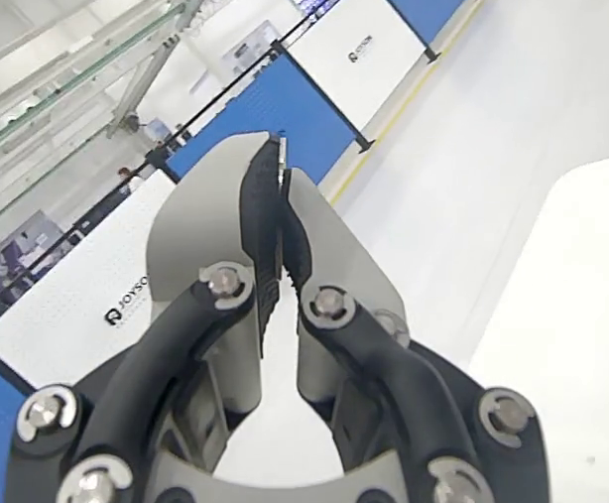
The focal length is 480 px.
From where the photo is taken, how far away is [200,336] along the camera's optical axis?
8.3 cm

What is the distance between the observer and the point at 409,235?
2.435 metres

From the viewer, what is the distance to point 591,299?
581 mm

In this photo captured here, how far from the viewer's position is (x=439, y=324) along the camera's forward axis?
70.75 inches

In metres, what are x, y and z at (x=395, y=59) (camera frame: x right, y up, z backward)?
(0.830, 1.733, -4.130)

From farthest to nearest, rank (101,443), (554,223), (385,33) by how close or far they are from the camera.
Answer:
1. (385,33)
2. (554,223)
3. (101,443)

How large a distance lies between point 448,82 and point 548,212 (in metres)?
3.322

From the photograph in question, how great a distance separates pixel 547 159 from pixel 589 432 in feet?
6.028

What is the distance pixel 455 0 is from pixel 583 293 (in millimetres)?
4816

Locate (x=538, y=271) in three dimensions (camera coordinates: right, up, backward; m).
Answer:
(0.324, -0.027, -0.678)

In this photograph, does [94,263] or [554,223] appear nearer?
[554,223]

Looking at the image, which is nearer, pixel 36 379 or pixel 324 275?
pixel 324 275

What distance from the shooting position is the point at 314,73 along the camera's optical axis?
3.733m

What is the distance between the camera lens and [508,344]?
627 mm

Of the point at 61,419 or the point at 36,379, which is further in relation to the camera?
the point at 36,379

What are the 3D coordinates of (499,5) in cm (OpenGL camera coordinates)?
(183.5, 227.8, -417.5)

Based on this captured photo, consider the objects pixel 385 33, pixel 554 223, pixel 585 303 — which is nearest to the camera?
pixel 585 303

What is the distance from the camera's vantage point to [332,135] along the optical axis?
375.7cm

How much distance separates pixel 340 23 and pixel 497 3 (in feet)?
5.360

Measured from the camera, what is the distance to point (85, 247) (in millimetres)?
2689

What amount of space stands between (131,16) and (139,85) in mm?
1018

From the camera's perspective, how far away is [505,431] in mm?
78

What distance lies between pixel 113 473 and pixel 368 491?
0.111 ft
